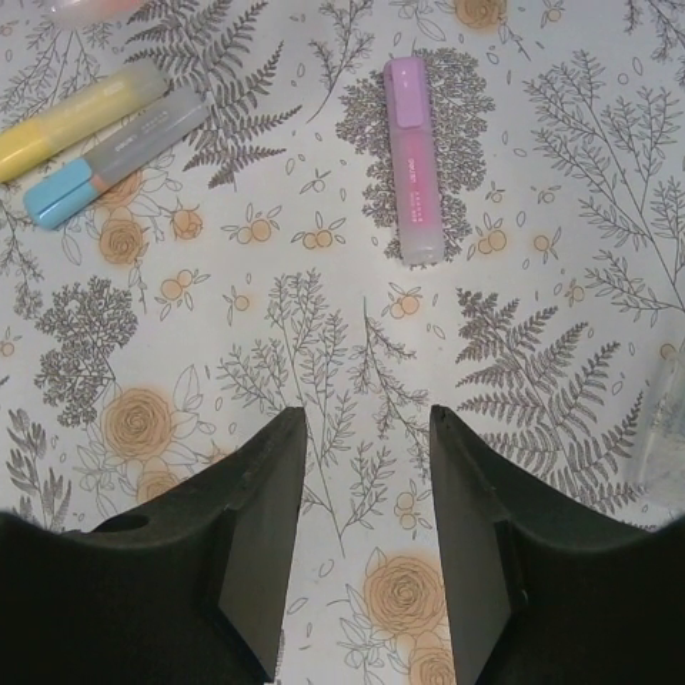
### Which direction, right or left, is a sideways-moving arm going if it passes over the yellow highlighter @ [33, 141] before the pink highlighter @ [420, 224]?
right

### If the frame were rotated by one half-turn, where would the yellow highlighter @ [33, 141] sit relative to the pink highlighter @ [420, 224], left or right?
right

